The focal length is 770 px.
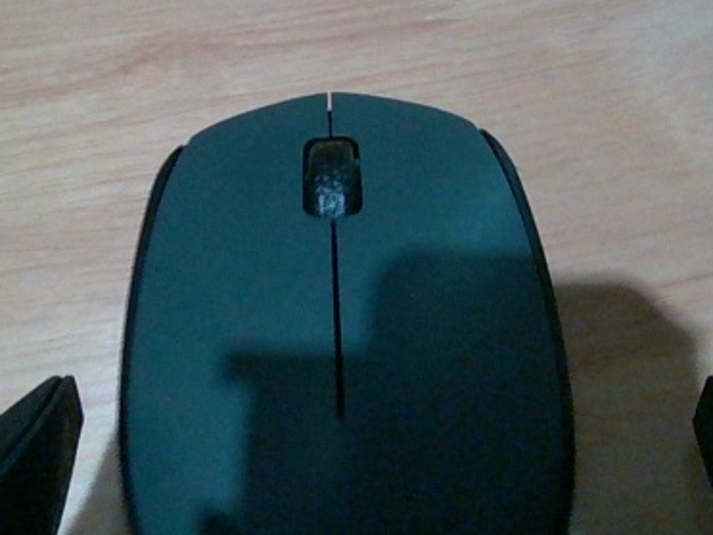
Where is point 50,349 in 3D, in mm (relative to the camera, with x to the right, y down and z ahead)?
(-49, 13, 119)

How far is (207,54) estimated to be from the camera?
140 millimetres

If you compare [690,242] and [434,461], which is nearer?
[434,461]

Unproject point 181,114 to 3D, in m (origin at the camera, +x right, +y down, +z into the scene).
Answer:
(-0.032, -0.028, 0.135)

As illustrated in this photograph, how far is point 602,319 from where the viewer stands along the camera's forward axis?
12.0 cm

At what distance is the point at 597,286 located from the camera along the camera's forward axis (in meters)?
0.122

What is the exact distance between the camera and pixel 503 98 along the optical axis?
0.443 ft

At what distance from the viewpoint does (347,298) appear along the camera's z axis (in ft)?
0.296

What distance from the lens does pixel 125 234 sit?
12.7 centimetres

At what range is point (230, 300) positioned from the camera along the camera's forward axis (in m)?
0.091

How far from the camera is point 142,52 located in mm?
139

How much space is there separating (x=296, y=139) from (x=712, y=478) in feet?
0.226

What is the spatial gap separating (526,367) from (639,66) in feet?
0.242

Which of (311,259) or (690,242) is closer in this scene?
(311,259)

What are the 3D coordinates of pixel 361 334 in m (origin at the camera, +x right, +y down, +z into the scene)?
(0.000, 0.008, 0.088)

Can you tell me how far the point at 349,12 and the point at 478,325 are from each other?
78 mm

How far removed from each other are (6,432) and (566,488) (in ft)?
0.201

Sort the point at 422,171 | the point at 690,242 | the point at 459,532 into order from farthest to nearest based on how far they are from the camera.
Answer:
the point at 690,242 > the point at 422,171 > the point at 459,532

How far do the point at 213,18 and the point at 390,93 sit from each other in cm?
3.7

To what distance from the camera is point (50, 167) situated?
13.0 cm

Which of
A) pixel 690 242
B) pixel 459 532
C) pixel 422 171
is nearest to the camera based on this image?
pixel 459 532

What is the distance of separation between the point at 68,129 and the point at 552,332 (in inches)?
3.62

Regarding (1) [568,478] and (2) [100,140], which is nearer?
(1) [568,478]
